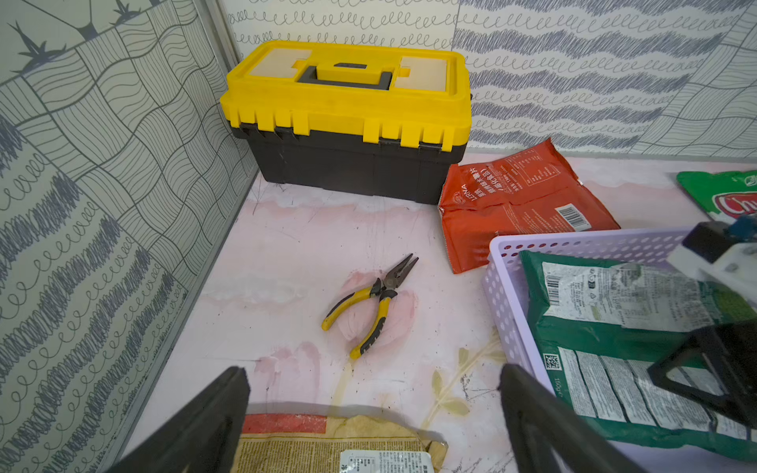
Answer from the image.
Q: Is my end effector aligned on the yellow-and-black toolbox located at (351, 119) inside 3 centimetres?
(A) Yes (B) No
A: (B) No
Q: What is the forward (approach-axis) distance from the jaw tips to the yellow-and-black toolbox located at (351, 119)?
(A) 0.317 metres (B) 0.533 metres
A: (A) 0.317 metres
